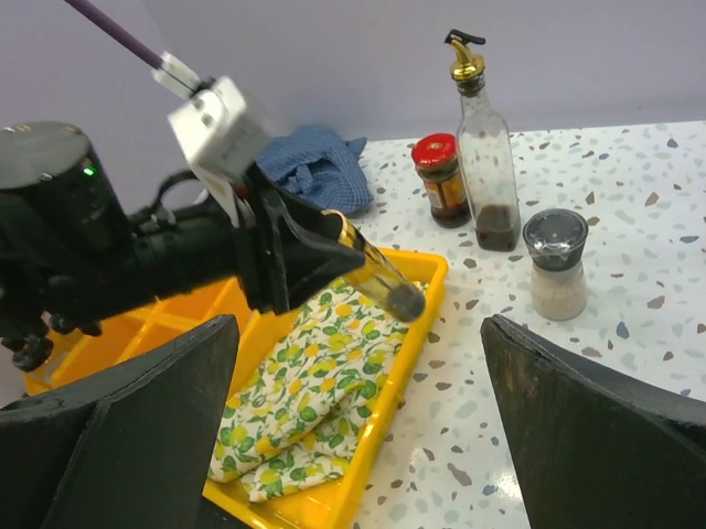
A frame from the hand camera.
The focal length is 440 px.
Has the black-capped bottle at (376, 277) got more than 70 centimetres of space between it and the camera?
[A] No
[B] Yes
[A] No
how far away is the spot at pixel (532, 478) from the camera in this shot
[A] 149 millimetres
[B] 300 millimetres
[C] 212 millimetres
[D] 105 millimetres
[D] 105 millimetres
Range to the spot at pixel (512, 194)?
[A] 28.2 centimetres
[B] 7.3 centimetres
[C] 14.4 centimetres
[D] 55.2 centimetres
[D] 55.2 centimetres
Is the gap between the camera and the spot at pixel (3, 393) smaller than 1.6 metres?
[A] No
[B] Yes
[B] Yes
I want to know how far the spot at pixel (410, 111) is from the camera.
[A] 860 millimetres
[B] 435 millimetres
[A] 860 millimetres
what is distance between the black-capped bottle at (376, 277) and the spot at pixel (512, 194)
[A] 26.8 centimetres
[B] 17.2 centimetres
[A] 26.8 centimetres
